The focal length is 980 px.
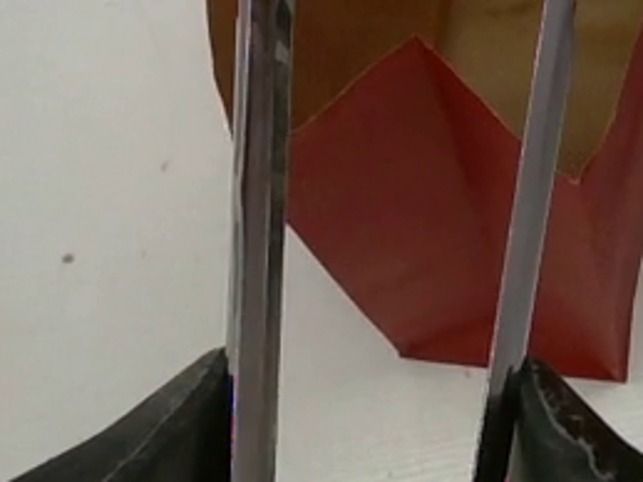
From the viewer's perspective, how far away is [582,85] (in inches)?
19.55

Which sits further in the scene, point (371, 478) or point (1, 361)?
point (1, 361)

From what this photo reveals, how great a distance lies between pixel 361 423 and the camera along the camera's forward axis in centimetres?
48.4

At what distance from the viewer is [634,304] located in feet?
1.53

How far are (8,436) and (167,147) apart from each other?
0.18 meters

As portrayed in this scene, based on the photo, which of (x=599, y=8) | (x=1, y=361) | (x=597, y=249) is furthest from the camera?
(x=1, y=361)

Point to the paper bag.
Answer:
[477, 197]

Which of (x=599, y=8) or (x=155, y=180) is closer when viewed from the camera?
(x=599, y=8)

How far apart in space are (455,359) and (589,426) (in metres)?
0.37

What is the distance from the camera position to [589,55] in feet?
1.64

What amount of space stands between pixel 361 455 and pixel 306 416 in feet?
0.12

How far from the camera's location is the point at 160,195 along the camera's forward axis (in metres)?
0.55

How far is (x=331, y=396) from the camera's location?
493mm

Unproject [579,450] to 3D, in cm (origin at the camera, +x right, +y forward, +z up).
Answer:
(2.7, 10.0, -2.2)

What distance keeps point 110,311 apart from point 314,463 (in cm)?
14.2

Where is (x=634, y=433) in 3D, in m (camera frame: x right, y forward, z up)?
(0.149, 0.448, -0.092)

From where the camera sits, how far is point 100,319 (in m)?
0.54

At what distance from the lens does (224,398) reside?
135mm
